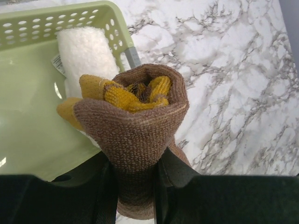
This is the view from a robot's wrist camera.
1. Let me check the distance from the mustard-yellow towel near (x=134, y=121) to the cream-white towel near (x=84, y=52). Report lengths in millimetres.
206 mm
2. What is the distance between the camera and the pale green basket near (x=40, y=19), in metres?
0.229 m
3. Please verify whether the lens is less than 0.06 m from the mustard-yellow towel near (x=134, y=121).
No
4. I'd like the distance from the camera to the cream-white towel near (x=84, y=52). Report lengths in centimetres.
25.4 cm
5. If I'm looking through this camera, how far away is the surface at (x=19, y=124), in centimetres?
27.1 cm
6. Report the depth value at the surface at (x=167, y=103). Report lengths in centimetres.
9.8 cm
